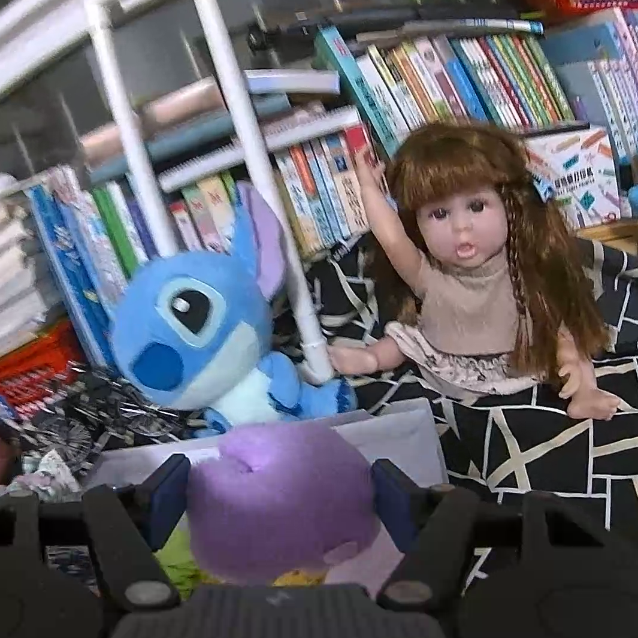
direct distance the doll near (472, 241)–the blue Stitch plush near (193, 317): 20.6 centimeters.
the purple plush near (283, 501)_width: 6.0 centimeters.
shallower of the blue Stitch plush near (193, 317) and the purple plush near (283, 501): The purple plush.
